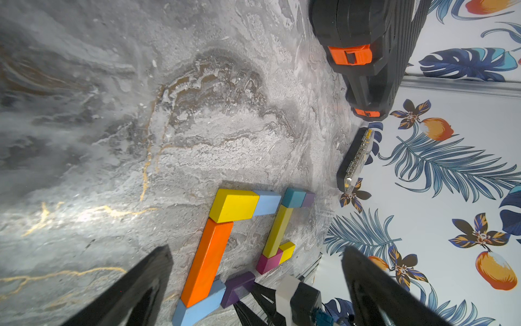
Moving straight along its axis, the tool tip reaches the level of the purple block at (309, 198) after 24.2 cm.
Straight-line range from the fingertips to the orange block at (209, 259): 12.3 cm.
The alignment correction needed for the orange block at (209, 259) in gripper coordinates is 5.0 cm to the left and 9.3 cm down.
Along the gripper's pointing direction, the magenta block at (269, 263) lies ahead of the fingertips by 14.4 cm.
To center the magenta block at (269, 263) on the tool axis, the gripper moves 2.2 cm to the right and 21.7 cm down.
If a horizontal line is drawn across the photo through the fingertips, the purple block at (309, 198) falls above it.
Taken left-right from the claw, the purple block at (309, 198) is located 11.2 cm to the right.
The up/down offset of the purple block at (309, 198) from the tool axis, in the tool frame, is 16.3 cm down.
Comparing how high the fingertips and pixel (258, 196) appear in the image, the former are lower.
